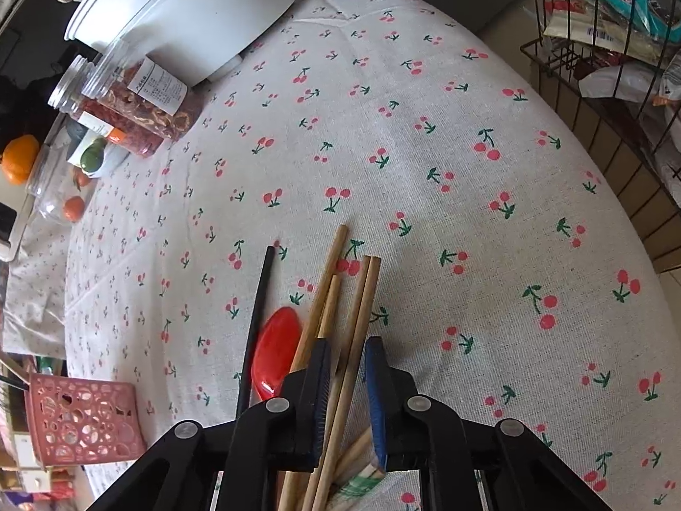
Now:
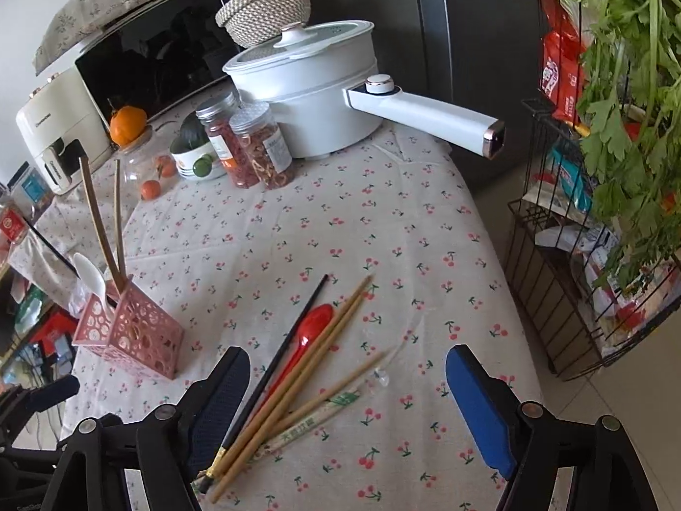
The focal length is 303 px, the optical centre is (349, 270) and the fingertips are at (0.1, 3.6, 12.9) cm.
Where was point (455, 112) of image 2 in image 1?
out of view
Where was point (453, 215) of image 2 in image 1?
[459, 65]
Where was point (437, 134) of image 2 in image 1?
out of view
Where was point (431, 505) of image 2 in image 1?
out of view
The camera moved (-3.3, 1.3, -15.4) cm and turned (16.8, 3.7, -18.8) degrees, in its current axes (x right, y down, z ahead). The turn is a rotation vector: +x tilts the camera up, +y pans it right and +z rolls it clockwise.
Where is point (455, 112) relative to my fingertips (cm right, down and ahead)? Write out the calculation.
Match in image 1: out of view, so can't triangulate
Estimated depth ≈ 26.8 cm
Right of the camera ≈ 10.9 cm
Down from the camera ≈ -16.3 cm
From the fingertips = (right, down, depth) - fingertips = (10.9, -16.3, 26.8) - (0.1, 3.6, 12.9) = (10.8, -19.9, 13.9) cm
Between the fingers? no
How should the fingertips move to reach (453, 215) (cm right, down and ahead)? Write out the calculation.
Match in image 1: (459, 65)
Lens distortion: too large to triangulate
Estimated depth ≈ 32.3 cm
Right of the camera ≈ 11.6 cm
Down from the camera ≈ -6.2 cm
From the fingertips = (right, down, depth) - fingertips = (11.6, -6.2, 32.3) - (0.1, 3.6, 12.9) = (11.5, -9.8, 19.4) cm
Between the fingers? no
